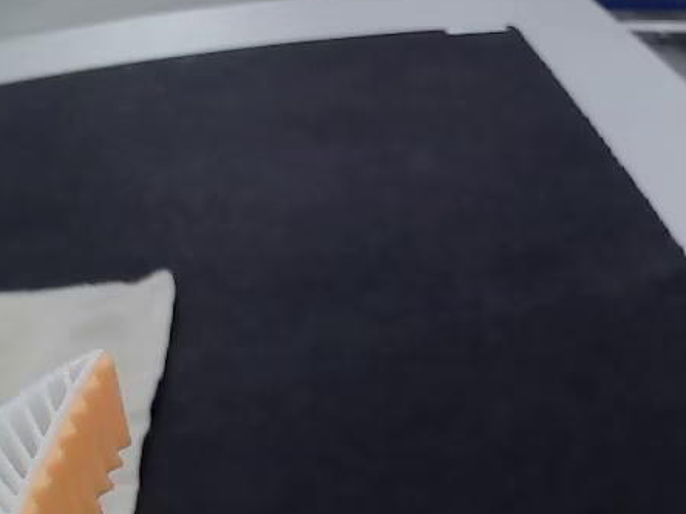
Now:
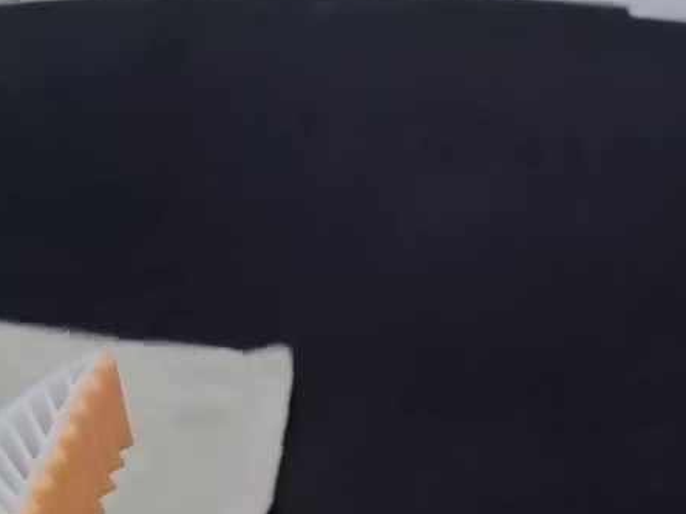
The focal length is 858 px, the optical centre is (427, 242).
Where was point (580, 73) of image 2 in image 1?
[403, 77]
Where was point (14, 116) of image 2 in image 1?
out of view
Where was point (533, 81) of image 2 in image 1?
[362, 86]
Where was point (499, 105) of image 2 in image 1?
[334, 105]
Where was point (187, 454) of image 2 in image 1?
[88, 349]
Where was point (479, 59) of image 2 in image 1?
[315, 79]
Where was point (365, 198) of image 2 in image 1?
[224, 176]
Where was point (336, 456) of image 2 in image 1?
[211, 332]
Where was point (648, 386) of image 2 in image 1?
[476, 256]
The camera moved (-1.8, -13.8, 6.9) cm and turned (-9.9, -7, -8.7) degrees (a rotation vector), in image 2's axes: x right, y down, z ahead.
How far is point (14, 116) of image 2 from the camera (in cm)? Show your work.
In image 1: out of view, so can't triangulate
Depth by eye ≈ 59.4 cm
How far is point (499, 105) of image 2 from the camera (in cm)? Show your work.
In image 1: (334, 105)
Lens distortion: small
Corrected for the turn = (334, 105) rotated by (9.9, 7, 8.7) degrees = (471, -57)
Disparity in y = -57 - 105 = -162 px
Pixels from centre = -57 - 242 = -299 px
Depth = (focal length * move down - pixels from centre * move ahead) / disparity = (858 * (-13.8) - (-299) * 6.9) / (-162) = (-11840.4 - (-2063.1)) / (-162) = -9777.3 / (-162) = 60.4 cm
